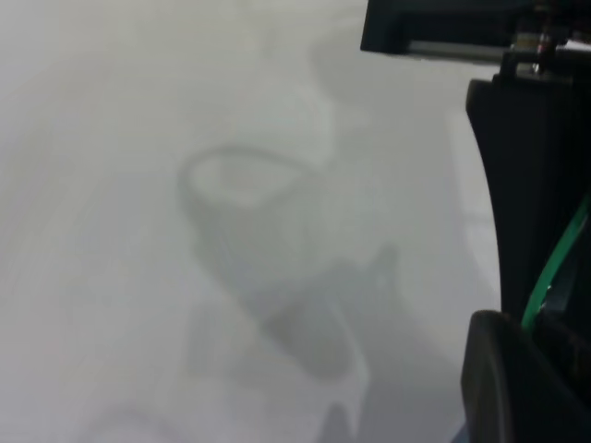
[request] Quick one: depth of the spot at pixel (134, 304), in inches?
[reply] about 9.0 in
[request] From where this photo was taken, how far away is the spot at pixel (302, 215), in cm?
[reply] about 25.5 cm
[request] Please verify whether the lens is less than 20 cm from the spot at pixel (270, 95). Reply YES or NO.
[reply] NO
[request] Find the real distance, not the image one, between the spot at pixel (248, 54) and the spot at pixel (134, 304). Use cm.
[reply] about 14.6 cm
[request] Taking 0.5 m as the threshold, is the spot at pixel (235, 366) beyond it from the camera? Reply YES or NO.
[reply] NO
